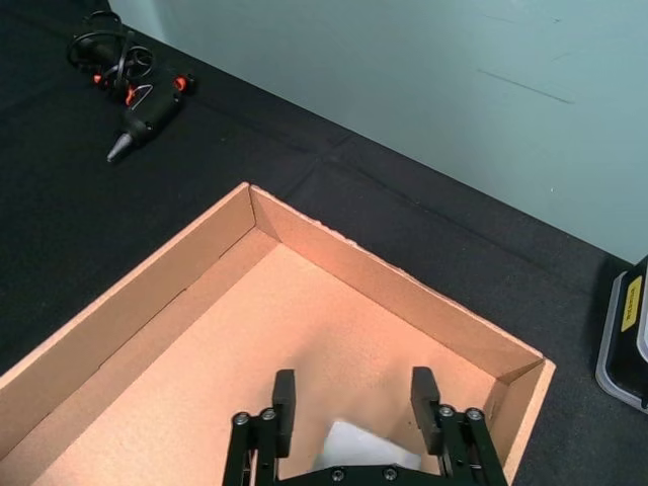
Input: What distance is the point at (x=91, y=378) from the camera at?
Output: ~21.5 centimeters.
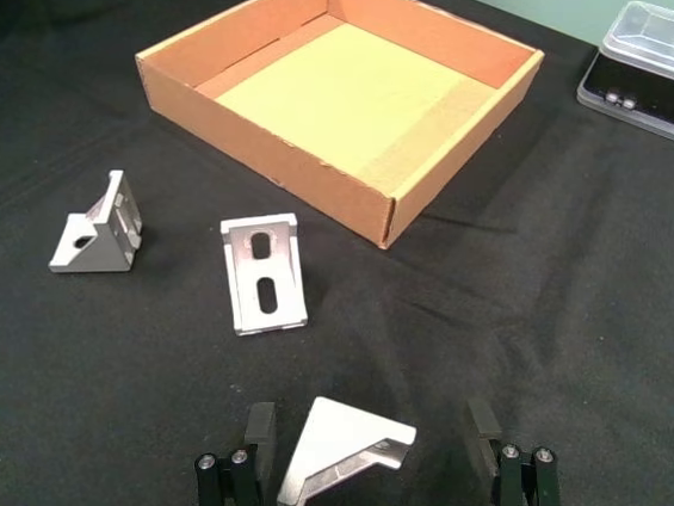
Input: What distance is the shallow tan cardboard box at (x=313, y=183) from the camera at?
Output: ~26.7 centimeters.
